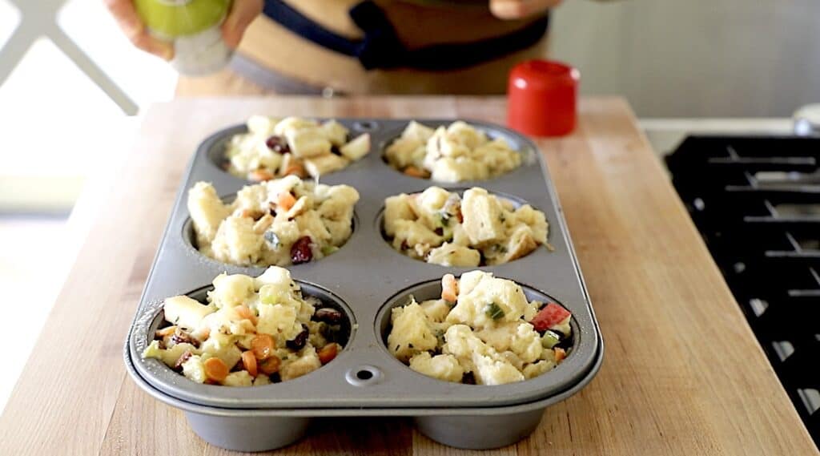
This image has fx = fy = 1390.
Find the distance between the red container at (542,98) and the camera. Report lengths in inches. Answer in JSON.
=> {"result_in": 36.4}
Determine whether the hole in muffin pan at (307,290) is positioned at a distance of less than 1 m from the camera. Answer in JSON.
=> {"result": true}
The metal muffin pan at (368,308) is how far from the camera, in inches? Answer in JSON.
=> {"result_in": 26.6}
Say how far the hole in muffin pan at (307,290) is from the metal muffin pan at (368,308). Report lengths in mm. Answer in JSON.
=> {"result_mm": 38}
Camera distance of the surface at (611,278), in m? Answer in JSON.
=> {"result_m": 0.772}
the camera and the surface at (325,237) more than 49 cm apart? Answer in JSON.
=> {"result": true}
